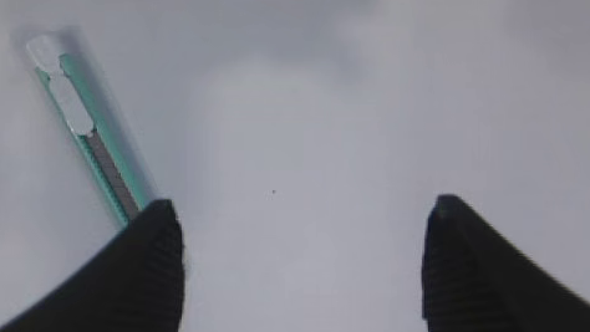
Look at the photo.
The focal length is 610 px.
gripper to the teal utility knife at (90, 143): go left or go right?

The teal utility knife at (90, 143)? left.

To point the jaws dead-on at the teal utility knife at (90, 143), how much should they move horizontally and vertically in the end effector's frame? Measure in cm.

It's 9.1 centimeters left and 6.3 centimeters down.

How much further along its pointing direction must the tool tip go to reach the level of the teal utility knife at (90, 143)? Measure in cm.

Around 14.1 centimeters forward.

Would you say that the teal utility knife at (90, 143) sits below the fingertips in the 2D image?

No.

